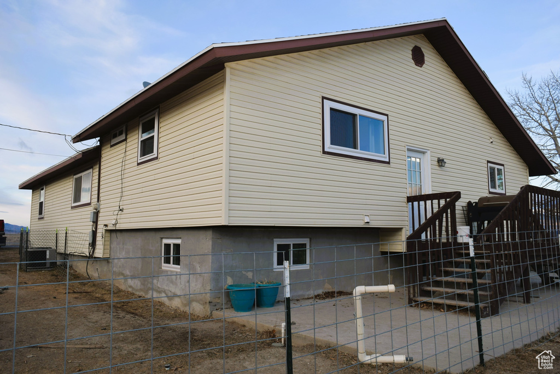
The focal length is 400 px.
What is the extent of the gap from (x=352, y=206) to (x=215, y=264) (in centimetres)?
312

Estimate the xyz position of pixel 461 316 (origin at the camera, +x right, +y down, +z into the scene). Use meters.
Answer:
(2.88, 2.05, 6.29)

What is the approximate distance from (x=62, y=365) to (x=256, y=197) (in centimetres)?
362

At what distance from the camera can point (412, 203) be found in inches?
364

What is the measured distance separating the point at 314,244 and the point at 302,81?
327 centimetres

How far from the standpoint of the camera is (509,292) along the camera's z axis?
6.79 metres

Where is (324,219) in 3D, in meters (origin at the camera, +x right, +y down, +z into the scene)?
(0.85, 0.63, 7.70)

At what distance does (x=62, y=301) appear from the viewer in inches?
323

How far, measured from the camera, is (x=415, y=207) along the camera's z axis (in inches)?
380

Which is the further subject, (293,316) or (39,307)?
(39,307)

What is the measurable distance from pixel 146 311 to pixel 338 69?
6.20 m

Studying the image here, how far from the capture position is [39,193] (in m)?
17.6

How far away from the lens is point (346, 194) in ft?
26.6

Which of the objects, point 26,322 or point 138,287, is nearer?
point 26,322

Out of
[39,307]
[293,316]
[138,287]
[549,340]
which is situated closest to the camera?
[549,340]

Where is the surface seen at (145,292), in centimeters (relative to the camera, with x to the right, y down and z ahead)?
(-300, 235, 884)

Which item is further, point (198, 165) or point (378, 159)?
point (378, 159)

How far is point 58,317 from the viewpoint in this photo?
679cm

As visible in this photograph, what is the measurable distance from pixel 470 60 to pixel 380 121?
150 inches

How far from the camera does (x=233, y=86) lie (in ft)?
21.9

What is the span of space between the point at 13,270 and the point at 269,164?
10.9 metres

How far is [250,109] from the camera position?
687 cm

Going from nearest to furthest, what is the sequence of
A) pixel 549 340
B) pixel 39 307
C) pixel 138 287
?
pixel 549 340
pixel 39 307
pixel 138 287
